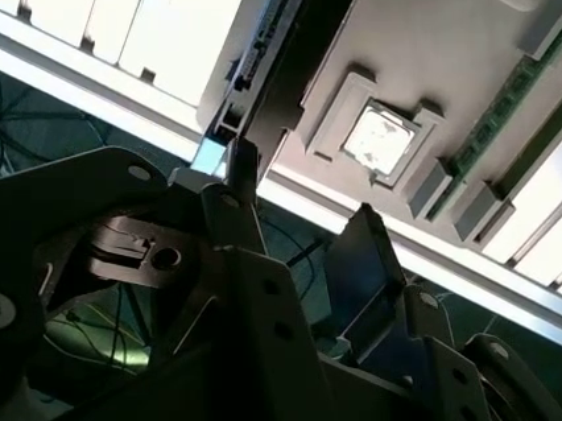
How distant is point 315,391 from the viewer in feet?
0.238

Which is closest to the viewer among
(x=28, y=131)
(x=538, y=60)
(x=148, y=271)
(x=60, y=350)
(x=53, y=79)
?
(x=148, y=271)

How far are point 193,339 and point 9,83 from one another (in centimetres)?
127.2

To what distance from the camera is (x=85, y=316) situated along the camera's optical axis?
1.494 meters

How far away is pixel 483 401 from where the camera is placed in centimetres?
9.0

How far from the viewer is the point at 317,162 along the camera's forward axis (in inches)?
13.12

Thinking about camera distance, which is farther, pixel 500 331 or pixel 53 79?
pixel 500 331

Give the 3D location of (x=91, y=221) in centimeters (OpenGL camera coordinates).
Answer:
(-3.3, -0.2, -9.0)

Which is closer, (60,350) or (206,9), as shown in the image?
(206,9)

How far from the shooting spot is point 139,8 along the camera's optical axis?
303 millimetres

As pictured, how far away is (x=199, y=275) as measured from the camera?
10.1cm

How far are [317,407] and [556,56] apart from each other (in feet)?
0.876

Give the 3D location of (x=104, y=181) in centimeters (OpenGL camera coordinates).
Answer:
(-3.4, 0.5, -9.9)

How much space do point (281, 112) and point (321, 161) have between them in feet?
0.544

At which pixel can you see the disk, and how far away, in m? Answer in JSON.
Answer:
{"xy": [284, 36], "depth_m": 0.158}

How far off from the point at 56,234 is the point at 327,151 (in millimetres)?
252

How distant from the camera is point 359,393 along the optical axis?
0.086 meters

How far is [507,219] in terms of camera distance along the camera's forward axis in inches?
12.73
